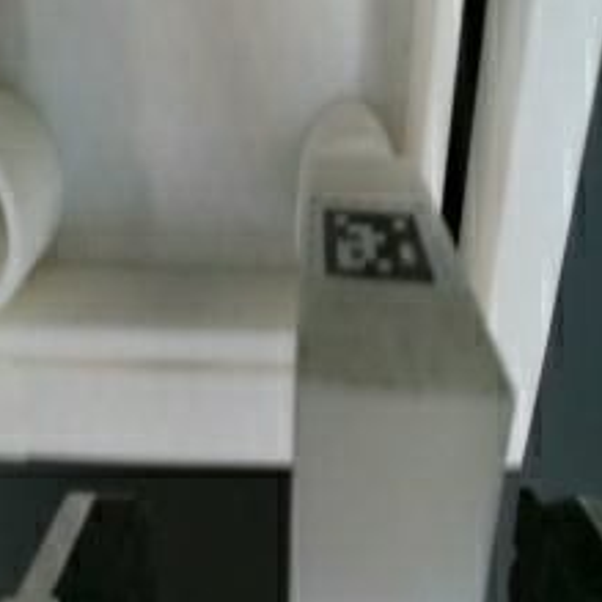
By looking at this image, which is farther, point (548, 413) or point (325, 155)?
point (548, 413)

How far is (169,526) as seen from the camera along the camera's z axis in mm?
195

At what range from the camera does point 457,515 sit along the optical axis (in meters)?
0.064

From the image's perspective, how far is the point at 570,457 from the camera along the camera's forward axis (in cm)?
18.5

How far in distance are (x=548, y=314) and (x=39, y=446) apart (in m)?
0.166

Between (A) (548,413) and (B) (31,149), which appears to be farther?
(A) (548,413)

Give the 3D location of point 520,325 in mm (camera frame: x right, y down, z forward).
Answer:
(68, 4, 134)

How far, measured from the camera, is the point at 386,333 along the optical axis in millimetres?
66

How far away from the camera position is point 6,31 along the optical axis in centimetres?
13.7

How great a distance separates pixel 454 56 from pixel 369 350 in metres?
0.074

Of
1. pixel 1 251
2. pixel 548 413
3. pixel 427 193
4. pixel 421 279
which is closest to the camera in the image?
pixel 421 279

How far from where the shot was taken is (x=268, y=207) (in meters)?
0.151

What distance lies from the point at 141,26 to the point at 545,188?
124 mm

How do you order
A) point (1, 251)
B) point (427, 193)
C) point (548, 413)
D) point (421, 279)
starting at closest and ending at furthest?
point (421, 279)
point (427, 193)
point (1, 251)
point (548, 413)

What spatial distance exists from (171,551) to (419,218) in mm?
154

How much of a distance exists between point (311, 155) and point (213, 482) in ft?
0.322

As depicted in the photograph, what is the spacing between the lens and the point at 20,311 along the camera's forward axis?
13.9cm

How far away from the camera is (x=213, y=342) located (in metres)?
0.137

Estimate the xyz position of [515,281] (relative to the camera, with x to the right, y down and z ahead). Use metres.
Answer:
(0.064, -0.003, 0.130)

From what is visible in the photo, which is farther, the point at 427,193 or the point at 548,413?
the point at 548,413

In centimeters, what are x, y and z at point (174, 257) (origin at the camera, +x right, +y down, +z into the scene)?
(-4.5, -0.9, 15.6)

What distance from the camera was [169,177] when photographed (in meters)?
0.149

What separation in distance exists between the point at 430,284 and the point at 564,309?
0.396 ft
